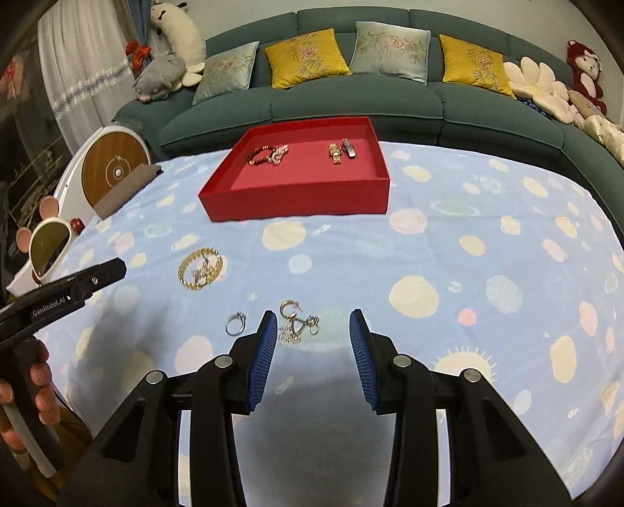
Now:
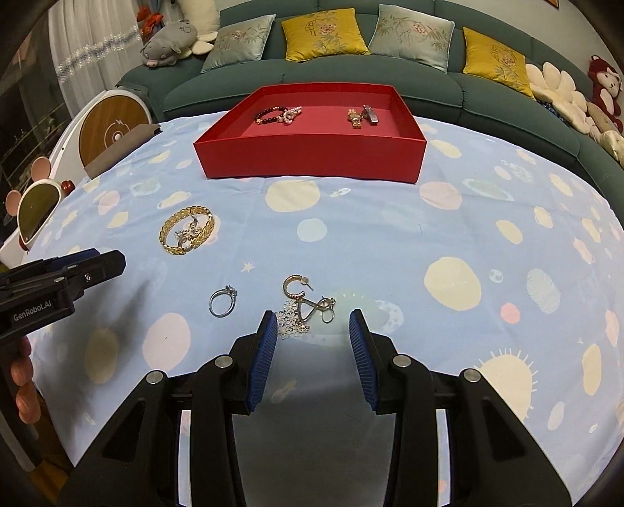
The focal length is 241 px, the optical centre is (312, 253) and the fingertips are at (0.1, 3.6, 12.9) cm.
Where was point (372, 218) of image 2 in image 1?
[348, 249]
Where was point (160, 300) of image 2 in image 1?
[185, 327]
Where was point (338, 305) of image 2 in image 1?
[321, 321]
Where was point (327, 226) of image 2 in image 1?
[312, 259]
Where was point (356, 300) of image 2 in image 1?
[335, 316]
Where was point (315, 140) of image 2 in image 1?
[298, 189]
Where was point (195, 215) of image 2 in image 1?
[206, 256]
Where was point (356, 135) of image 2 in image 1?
[331, 181]
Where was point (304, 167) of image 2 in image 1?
[292, 208]
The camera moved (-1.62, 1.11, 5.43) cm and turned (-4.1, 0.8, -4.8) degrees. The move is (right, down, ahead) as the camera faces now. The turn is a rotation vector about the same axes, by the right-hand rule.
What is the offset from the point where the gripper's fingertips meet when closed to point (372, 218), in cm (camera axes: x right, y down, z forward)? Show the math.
Match in image 1: (348, 249)
Lens distortion: too large to triangulate
Depth by eye ≈ 20.0 cm
Right of the camera ≈ 5.2 cm
Down from the camera ≈ -2.9 cm
From the fingertips = (right, down, depth) − fingertips = (5.2, -2.9, 20.0) − (0.1, 3.6, 12.9) = (5.1, -6.5, 7.1) cm
Between the fingers? no
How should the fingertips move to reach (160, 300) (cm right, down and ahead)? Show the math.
Match in image 1: (185, 327)
Lens distortion: too large to triangulate
Depth by eye ≈ 16.5 cm
Right of the camera ≈ -12.4 cm
Down from the camera ≈ 3.9 cm
From the fingertips = (right, down, depth) − fingertips = (-12.4, 3.9, 16.5) − (0.1, 3.6, 12.9) = (-12.5, 0.3, 3.6) cm
Between the fingers? no
